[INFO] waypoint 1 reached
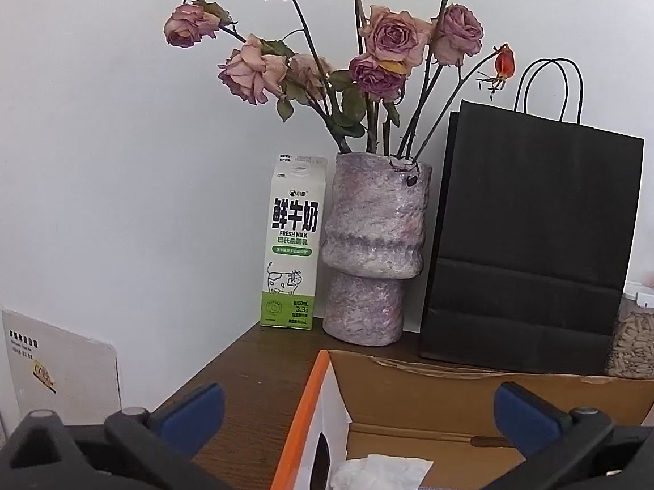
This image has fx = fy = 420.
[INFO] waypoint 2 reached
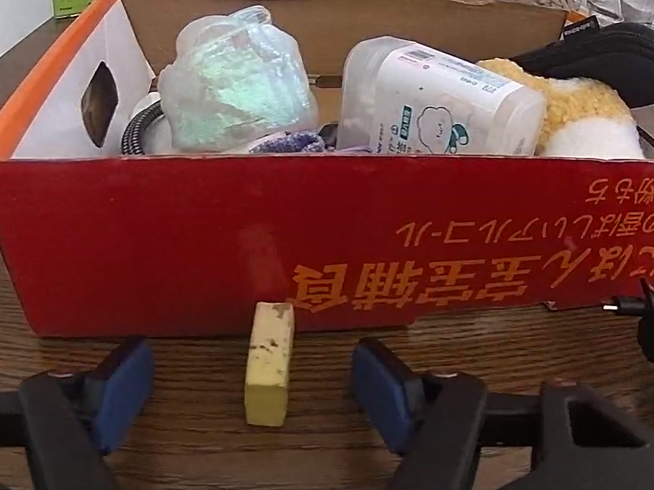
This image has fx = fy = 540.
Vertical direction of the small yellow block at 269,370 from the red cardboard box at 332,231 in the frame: down
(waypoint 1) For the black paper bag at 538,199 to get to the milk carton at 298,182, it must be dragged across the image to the left.
